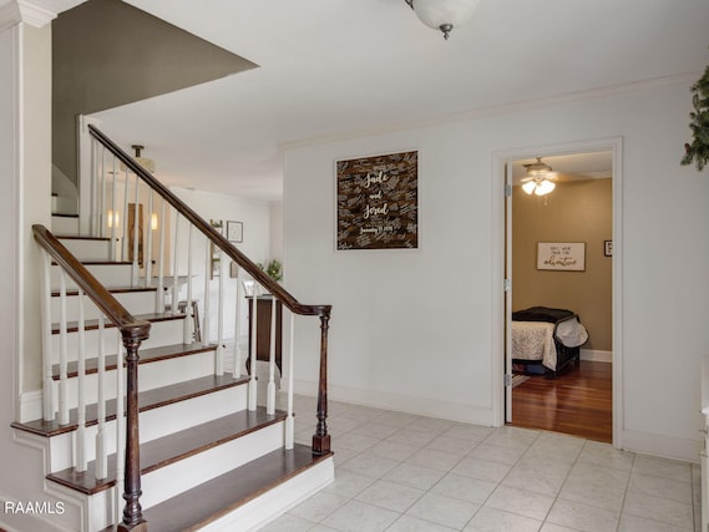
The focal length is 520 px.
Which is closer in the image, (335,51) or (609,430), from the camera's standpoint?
(335,51)

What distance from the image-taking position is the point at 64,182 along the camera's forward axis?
4.12m

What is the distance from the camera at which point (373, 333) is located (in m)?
4.55

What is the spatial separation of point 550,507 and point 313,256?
2.95 m

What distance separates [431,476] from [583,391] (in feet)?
8.86

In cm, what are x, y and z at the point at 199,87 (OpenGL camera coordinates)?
(-105, 121, -352)

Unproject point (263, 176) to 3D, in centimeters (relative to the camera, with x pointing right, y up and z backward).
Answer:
(-119, 117, -677)

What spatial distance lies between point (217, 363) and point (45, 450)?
3.70 feet

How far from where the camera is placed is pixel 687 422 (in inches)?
129

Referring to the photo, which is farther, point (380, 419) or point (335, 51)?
point (380, 419)

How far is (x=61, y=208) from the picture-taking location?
4093mm

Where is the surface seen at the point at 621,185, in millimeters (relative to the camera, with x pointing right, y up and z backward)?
(1784, 542, -3475)

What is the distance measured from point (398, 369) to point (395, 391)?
7.7 inches

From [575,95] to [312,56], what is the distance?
6.12ft

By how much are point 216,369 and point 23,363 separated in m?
1.11

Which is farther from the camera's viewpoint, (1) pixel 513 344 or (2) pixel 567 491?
(1) pixel 513 344

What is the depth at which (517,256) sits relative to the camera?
289 inches

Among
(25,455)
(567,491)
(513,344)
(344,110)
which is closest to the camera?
(25,455)

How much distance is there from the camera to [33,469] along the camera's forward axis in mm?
2264

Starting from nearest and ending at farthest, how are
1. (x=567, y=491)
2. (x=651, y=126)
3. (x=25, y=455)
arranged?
(x=25, y=455)
(x=567, y=491)
(x=651, y=126)

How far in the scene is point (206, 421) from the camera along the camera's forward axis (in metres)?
2.86

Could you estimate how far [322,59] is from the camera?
302 centimetres

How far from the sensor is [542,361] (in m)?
5.71
